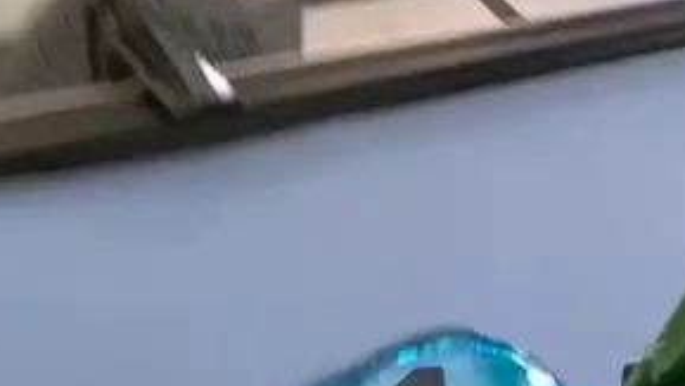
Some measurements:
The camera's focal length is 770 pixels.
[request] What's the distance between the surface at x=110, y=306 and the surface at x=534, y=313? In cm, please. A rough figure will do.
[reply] roughly 14 cm
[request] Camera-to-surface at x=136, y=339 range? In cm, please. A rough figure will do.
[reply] roughly 24 cm
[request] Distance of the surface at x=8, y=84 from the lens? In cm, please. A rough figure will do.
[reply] roughly 31 cm
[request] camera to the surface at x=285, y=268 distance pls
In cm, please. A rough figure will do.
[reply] roughly 26 cm
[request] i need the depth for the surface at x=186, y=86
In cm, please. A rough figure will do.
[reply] roughly 29 cm
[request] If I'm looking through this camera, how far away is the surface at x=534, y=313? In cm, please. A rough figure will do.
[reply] roughly 26 cm
